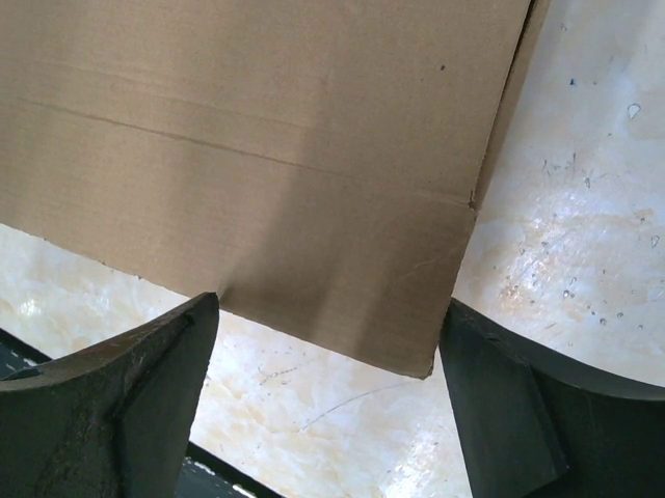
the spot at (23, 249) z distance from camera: 11.9 inches.
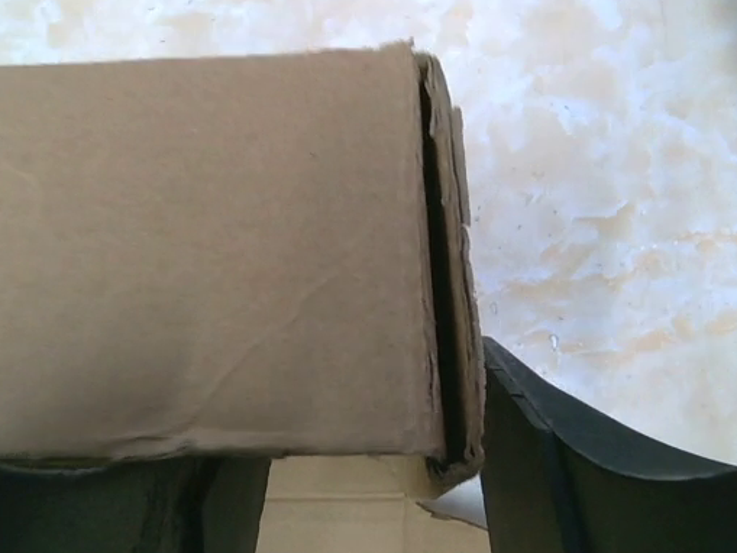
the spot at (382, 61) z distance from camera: 3.7 inches.
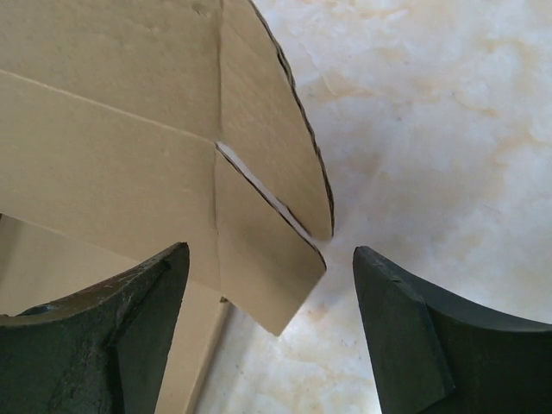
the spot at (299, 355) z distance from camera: 11.8 inches.
